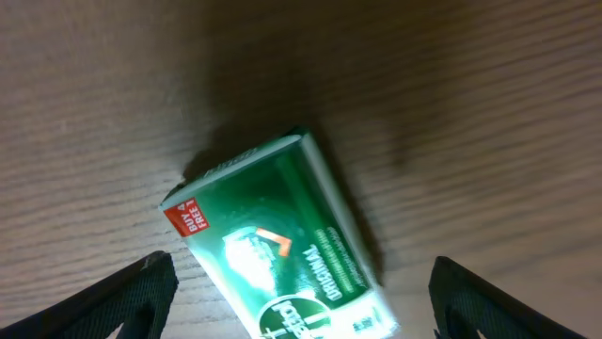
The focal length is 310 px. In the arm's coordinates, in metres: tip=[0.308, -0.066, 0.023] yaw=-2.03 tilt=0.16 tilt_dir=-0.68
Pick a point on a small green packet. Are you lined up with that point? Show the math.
Small green packet: at (260, 217)
Going straight down, the gripper lands at: (297, 270)
Offset right in the picture ≈ -0.012 m
Offset up in the picture ≈ 0.019 m
Picture right, in the arm's axes = (cos(yaw), sin(yaw)) = (cos(-2.03), sin(-2.03)) = (-0.443, -0.896)
Picture up, in the arm's axes = (-sin(yaw), cos(yaw)) = (0.896, -0.443)
Move = offset right · picture right + offset up · picture up = -0.012 · (-0.443, -0.896) + 0.019 · (0.896, -0.443) = (0.022, 0.002) m
New position = tip + move = (0.308, -0.066) + (0.022, 0.002) = (0.330, -0.064) m
Distance to move = √(0.022² + 0.002²) = 0.022 m
Lined up (within 0.02 m)? 0.022 ≥ 0.02, so no
